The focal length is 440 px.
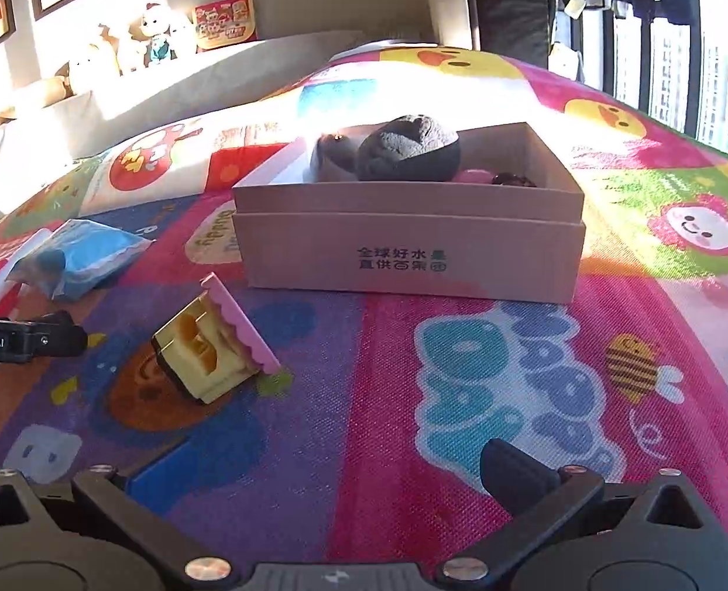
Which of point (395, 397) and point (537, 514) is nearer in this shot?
point (537, 514)

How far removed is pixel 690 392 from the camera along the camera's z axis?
16.9 cm

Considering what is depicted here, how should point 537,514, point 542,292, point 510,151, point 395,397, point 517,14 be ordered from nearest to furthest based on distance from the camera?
point 537,514
point 395,397
point 542,292
point 510,151
point 517,14

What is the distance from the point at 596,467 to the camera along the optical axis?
145 mm

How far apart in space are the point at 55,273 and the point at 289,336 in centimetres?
20.4

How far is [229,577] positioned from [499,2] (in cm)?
148.9

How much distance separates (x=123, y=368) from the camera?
0.216 m

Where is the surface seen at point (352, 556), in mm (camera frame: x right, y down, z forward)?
(-3, 86, 127)

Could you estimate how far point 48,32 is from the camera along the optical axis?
137.3cm

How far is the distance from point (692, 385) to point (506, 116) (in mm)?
378

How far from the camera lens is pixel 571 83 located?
51.9cm

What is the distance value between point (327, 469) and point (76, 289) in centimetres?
24.3

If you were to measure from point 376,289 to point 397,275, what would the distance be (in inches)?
0.64

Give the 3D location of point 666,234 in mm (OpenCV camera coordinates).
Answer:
(253, -57, 299)

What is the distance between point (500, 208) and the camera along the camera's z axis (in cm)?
21.3

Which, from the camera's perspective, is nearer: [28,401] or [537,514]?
[537,514]

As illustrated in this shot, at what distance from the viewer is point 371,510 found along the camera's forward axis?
0.142m

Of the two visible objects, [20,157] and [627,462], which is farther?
[20,157]

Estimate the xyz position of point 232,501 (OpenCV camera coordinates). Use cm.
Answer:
(-4.9, 7.8, 14.7)

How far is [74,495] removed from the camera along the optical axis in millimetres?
69

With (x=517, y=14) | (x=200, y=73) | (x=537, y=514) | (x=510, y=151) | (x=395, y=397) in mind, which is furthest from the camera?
(x=200, y=73)

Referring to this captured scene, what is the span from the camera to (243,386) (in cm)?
20.0

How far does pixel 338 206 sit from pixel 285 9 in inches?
62.03
